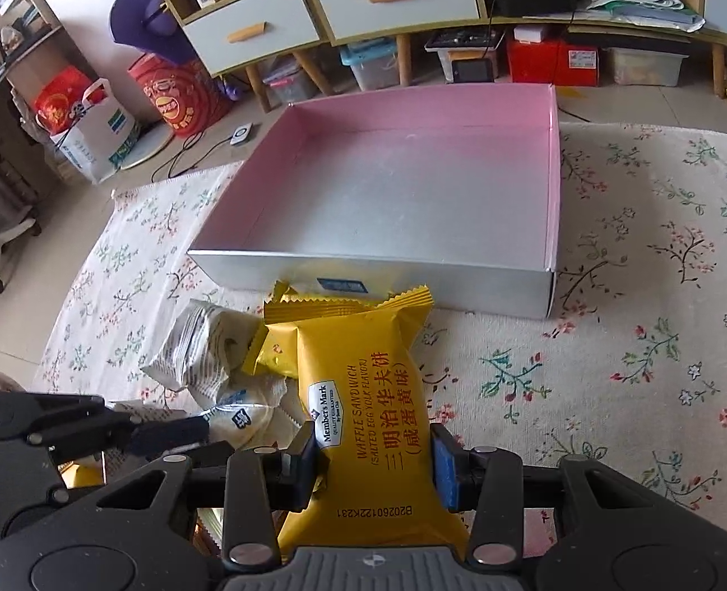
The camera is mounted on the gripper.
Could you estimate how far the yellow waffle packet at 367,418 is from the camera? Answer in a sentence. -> The yellow waffle packet at 367,418 lies at roughly 121 mm from the camera.
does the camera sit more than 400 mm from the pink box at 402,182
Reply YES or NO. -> NO
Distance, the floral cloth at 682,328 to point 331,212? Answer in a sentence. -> Between the floral cloth at 682,328 and point 331,212, the distance is 268 mm.
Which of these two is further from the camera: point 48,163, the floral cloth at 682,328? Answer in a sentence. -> Looking at point 48,163 and the floral cloth at 682,328, the one further back is point 48,163.
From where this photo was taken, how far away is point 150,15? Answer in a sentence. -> The camera sees point 150,15 at a depth of 908 mm.
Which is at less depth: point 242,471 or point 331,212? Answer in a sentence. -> Of point 242,471 and point 331,212, the camera is closer to point 242,471.
